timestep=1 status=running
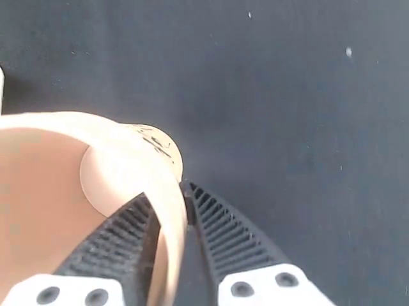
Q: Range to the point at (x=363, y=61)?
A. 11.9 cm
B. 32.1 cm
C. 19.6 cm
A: B
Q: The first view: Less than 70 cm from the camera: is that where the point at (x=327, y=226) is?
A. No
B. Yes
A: B
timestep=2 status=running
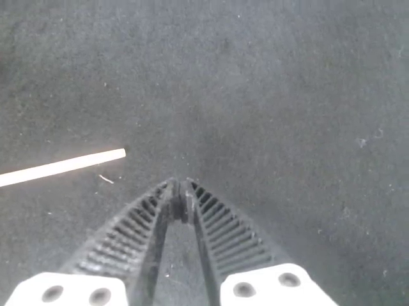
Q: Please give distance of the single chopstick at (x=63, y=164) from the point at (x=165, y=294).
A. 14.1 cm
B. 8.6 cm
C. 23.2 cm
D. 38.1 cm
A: B
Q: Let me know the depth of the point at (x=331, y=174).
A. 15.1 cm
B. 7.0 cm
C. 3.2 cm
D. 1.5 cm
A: A
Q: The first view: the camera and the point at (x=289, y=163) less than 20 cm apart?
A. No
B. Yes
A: A
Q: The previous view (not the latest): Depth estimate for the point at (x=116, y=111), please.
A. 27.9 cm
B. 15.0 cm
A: A
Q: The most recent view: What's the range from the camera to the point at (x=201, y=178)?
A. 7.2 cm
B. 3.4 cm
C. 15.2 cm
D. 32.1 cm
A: C
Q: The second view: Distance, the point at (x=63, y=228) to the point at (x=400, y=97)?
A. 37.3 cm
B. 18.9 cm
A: B
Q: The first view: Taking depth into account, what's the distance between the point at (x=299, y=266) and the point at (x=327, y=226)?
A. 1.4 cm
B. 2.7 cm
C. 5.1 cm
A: C
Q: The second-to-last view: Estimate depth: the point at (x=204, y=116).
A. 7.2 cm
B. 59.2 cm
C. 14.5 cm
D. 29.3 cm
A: D
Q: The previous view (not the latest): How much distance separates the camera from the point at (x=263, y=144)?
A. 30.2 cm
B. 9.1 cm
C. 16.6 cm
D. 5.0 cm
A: A
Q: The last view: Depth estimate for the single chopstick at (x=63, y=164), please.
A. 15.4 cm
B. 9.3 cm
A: A
